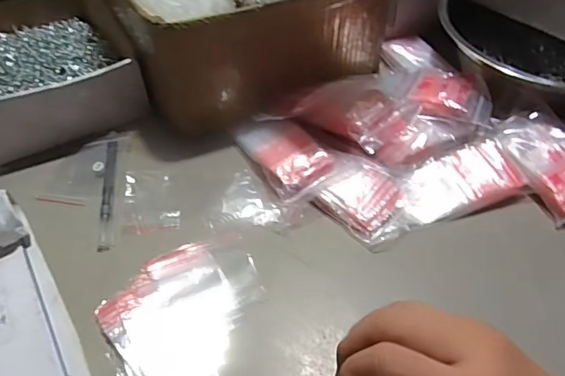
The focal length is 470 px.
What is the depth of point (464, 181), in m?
0.406
